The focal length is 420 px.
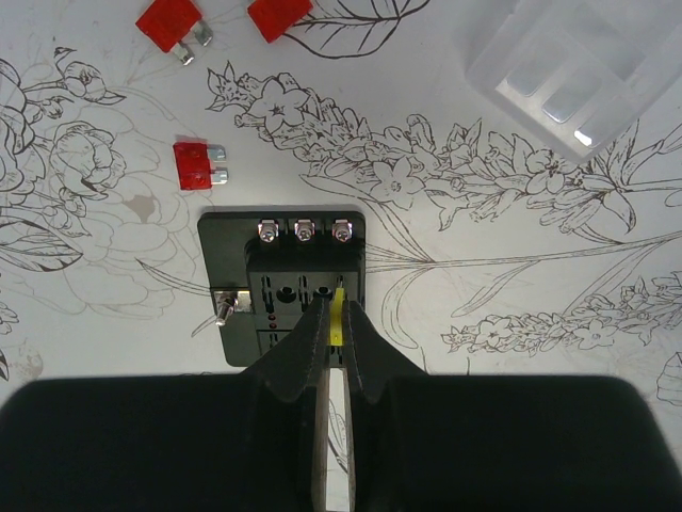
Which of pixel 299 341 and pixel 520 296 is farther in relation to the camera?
pixel 520 296

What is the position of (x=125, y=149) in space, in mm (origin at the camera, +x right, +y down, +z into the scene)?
(-85, -42, 163)

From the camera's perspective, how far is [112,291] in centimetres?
19.8

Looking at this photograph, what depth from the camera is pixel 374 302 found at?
199mm

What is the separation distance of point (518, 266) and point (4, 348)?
0.866ft

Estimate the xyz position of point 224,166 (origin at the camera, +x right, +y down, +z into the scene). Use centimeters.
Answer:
(-4.7, -3.6, 16.6)

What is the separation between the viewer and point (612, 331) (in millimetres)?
206

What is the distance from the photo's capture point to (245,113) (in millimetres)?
155

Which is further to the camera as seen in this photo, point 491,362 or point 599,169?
point 491,362

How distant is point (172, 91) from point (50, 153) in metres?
0.058

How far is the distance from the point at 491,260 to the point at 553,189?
39 millimetres

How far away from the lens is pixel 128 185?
0.559ft

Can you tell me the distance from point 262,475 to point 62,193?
176 mm

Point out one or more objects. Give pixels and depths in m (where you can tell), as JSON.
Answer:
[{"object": "bench", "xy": [513, 321], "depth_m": 0.204}, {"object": "fuse box", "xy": [279, 283], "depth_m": 0.170}, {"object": "yellow fuse", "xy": [337, 313]}]

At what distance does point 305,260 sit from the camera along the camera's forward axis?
6.70 inches

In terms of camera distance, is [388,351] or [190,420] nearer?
[190,420]

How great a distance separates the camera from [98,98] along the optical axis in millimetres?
153

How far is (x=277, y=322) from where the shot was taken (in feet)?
0.592
